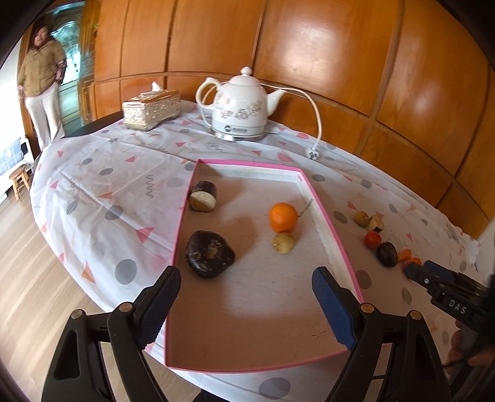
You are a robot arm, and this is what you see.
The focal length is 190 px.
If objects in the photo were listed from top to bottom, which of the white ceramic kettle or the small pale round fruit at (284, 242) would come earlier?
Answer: the white ceramic kettle
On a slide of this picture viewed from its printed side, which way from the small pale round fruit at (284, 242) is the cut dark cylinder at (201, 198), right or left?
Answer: left
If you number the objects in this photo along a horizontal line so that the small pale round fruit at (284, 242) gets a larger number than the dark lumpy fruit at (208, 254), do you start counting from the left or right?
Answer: left
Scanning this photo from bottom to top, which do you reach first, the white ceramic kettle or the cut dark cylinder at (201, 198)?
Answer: the cut dark cylinder
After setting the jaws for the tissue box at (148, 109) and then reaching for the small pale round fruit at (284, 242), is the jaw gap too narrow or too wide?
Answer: too wide
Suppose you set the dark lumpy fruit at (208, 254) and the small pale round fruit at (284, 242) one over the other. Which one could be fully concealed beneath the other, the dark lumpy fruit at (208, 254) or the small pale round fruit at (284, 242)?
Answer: the small pale round fruit
